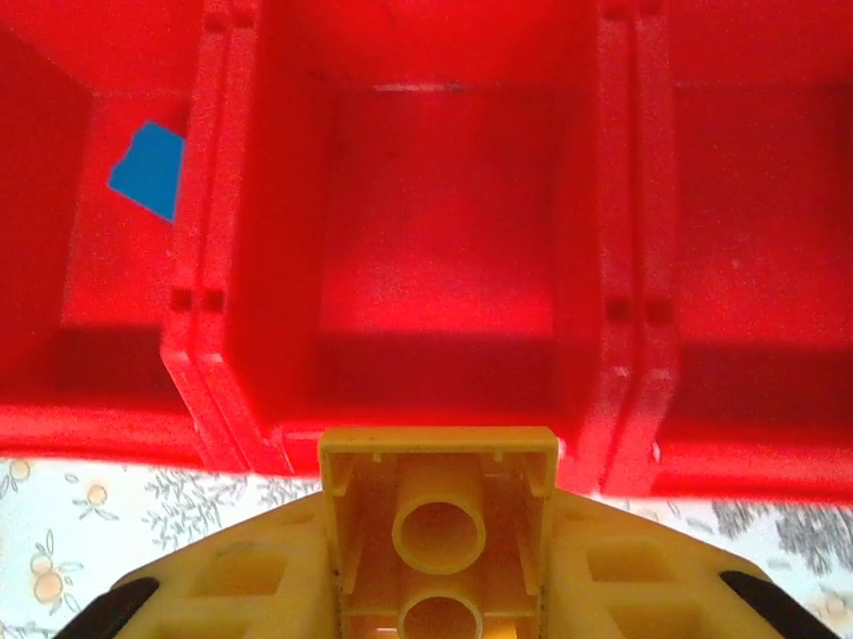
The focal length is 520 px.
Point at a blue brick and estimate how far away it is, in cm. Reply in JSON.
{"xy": [148, 168], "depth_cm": 20.6}
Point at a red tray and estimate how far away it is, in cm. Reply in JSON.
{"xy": [228, 266], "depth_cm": 14.8}
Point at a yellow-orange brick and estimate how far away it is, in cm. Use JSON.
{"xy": [440, 494], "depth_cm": 7.2}
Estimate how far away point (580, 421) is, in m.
0.15
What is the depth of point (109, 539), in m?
0.22
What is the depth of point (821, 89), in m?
0.21
